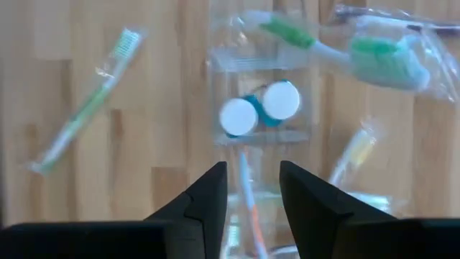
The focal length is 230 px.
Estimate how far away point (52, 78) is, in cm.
25.5
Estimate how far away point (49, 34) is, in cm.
25.3
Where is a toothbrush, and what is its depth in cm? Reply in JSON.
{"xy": [130, 40], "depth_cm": 23.4}
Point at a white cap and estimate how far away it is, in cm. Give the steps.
Pixel: (238, 117)
Endpoints: (224, 103), (251, 130)
Size in pixels = sqrt((251 - 224)**2 + (130 - 103)**2) = 38 px
True size ~ 2.3 cm
Distance from the camera = focal length * true size / size in pixels = 230 * 2.3 / 38 = 13.9 cm
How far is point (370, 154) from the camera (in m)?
0.222
